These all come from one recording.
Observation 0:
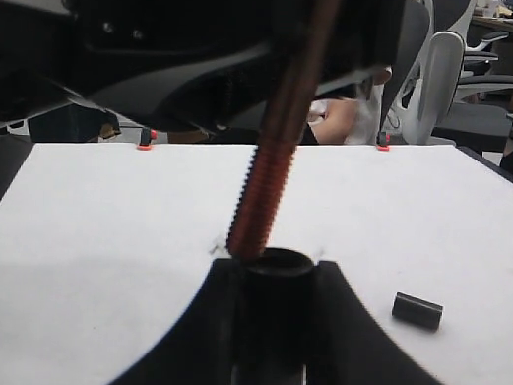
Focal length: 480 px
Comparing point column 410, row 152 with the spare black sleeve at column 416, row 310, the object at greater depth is point column 410, row 152.
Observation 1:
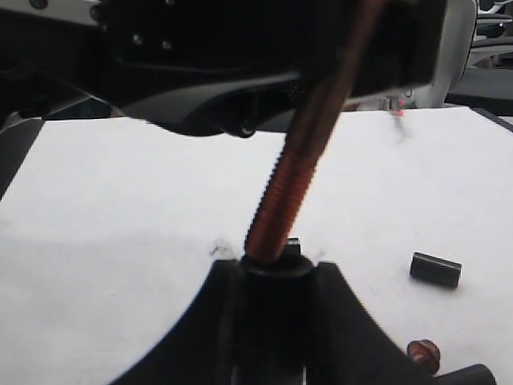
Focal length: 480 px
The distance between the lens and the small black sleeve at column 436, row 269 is 34.0 cm.
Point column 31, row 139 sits 57.1 cm from the camera.
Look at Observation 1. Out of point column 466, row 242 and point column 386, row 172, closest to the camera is point column 466, row 242.
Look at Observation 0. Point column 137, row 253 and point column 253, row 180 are 32.1 cm apart.
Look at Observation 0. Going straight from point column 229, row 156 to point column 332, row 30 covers 53.5 cm.
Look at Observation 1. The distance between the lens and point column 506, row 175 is 51.1 cm.
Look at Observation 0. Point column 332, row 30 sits 9.7 cm from the camera.
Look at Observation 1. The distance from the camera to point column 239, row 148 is 56.4 cm.
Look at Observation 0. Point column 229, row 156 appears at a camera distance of 62.9 cm.
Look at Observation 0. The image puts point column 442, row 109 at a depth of 119.5 cm.
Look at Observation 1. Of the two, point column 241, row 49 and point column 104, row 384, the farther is point column 104, row 384.
